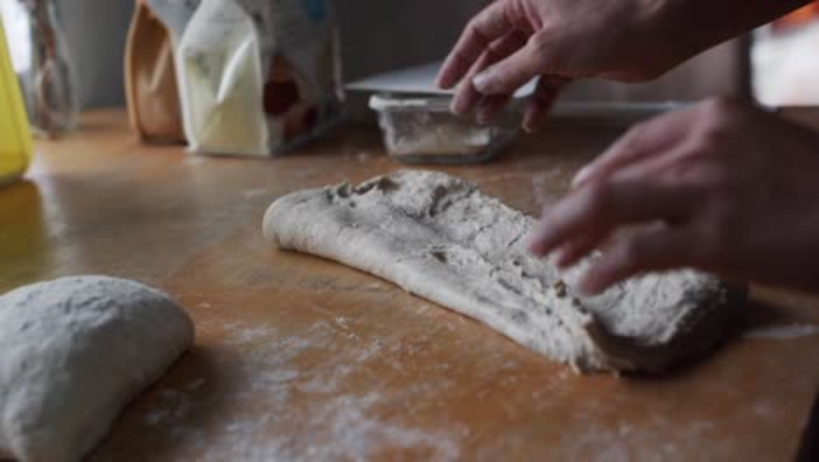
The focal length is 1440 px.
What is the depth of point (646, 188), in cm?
69.9
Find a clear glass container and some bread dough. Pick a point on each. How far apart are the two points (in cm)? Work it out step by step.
Clear glass container: at (438, 130), depth ~ 118.2 cm
Bread dough: at (503, 272), depth ~ 90.4 cm
Difference in the image plane ~ 11.4 cm
Depth difference = 118.2 - 90.4 = 27.8 cm
Straight-line distance = sqrt(difference in the image plane**2 + depth difference**2) = sqrt(11.4**2 + 27.8**2) = 30.0 cm
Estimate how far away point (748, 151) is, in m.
0.704
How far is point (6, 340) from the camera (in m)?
0.807
